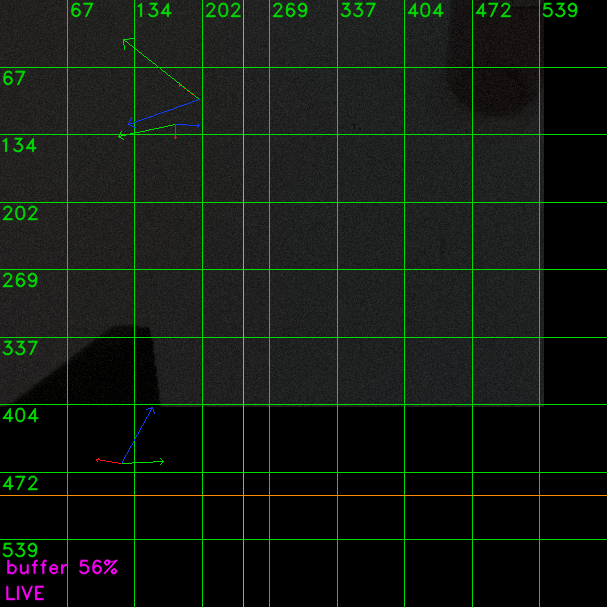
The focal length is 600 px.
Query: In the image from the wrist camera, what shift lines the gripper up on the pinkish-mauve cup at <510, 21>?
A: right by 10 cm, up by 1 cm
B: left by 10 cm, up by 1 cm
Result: A: right by 10 cm, up by 1 cm
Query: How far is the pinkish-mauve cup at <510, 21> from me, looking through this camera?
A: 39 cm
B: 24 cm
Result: A: 39 cm
